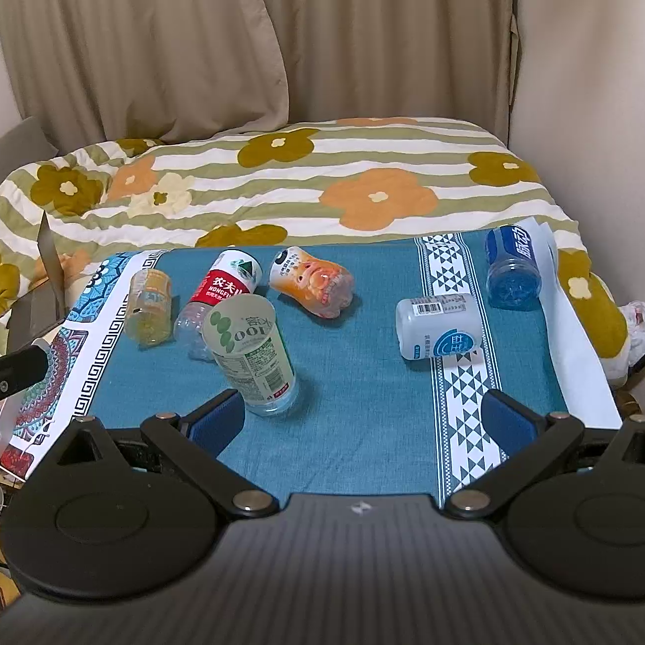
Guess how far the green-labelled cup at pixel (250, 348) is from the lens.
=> 10.6 in
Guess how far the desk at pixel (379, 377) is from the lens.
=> 14.2 in
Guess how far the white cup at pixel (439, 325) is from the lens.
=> 13.1 in
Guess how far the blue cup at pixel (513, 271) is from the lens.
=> 14.9 in
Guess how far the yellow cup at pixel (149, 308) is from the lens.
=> 14.5 in
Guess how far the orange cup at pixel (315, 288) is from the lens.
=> 14.8 in
